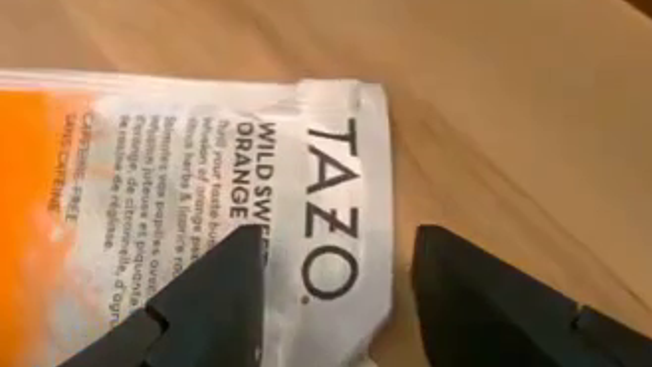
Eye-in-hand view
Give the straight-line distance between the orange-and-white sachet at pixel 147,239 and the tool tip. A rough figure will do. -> approx. 4 cm
